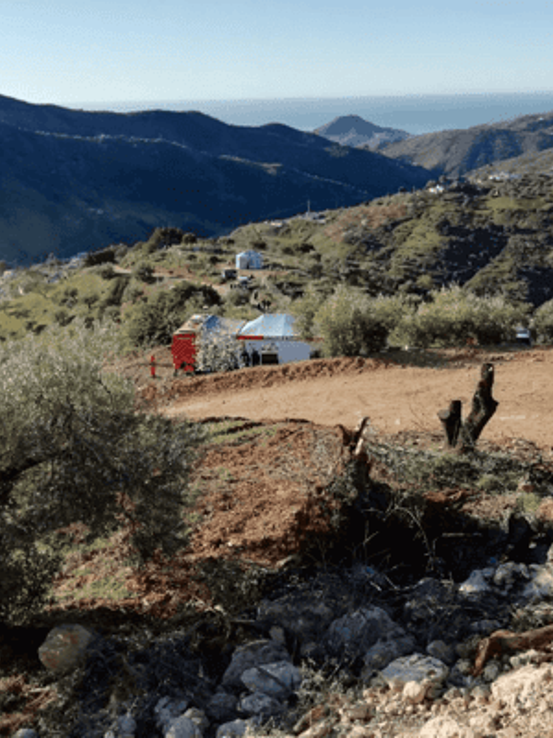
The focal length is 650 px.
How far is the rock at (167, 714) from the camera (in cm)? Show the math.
Opposite edges: (156, 726), (183, 699)
Physical size ≈ 30.7 cm
Size in the image = √((183 - 156)² + (726 - 699)²) = 38 px
Depth = focal length × physical size / size in the image = 650 × 30.7 / 38 = 525.1 cm
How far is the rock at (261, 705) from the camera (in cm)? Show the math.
Opposite edges: (238, 701), (284, 709)
Physical size ≈ 37.0 cm
Size in the image = √((284 - 238)² + (709 - 701)²) = 47 px
Depth = focal length × physical size / size in the image = 650 × 37.0 / 47 = 511.7 cm
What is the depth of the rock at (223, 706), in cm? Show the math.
Opposite edges: (205, 707), (237, 707)
Physical size ≈ 25.4 cm
Size in the image = 237 - 205 = 32 px
Depth = focal length × physical size / size in the image = 650 × 25.4 / 32 = 515.9 cm
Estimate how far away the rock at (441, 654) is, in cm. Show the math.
Opposite edges: (428, 644), (456, 659)
Physical size ≈ 27.1 cm
Size in the image = √((456 - 428)² + (659 - 644)²) = 32 px
Depth = focal length × physical size / size in the image = 650 × 27.1 / 32 = 550.5 cm
